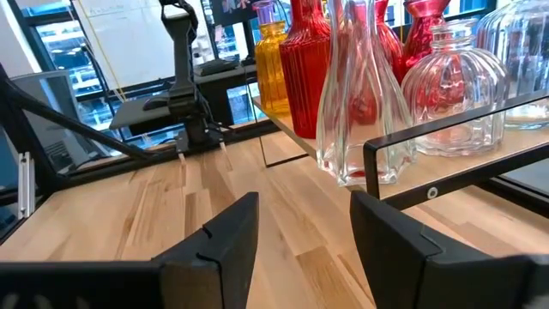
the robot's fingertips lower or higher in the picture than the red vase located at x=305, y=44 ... Lower.
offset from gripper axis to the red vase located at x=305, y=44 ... Right by 1.1 cm, up by 6.1 cm.
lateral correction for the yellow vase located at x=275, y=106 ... Left by 1.6 cm.
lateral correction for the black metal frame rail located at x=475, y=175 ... Right by 10.8 cm.
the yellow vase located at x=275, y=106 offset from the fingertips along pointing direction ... 26.5 cm.
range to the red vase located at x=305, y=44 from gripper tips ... 16.8 cm.
